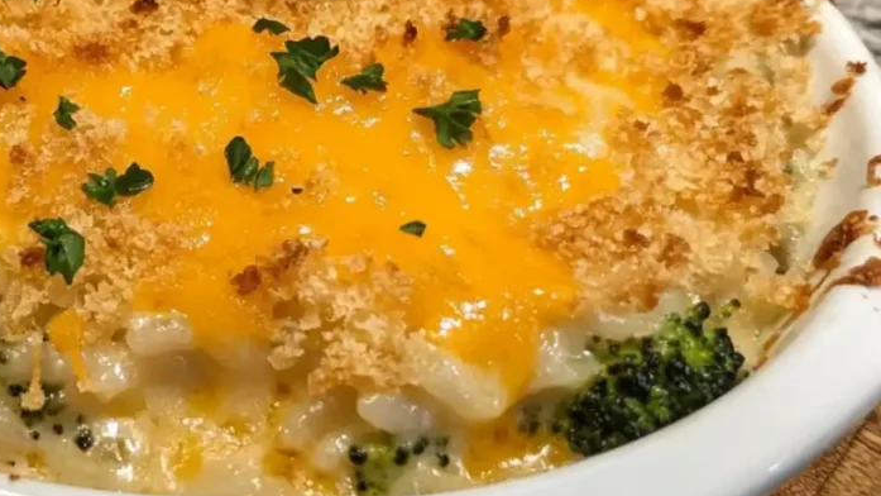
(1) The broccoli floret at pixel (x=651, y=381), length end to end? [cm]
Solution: 3 cm
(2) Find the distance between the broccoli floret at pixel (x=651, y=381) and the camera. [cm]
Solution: 26 cm
